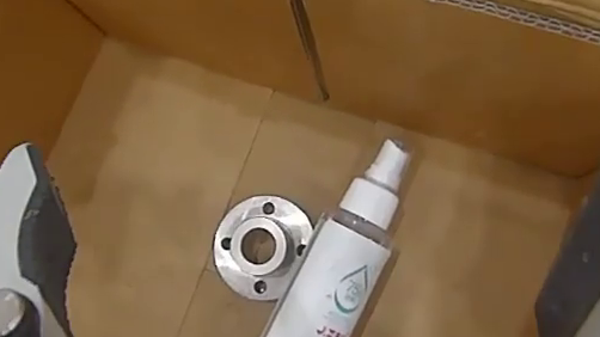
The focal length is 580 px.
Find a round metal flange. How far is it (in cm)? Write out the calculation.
Position in the image: (261, 238)
Edges: (236, 292), (281, 197)
Size in pixels = √((281 − 236)² + (292 − 197)²) = 105 px
Real size ≈ 5.4 cm
Distance = focal length × real size ÷ size in pixels = 580 × 5.4 ÷ 105 = 29.8 cm
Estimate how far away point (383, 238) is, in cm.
27.3
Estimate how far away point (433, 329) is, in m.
0.30
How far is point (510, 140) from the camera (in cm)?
28.5
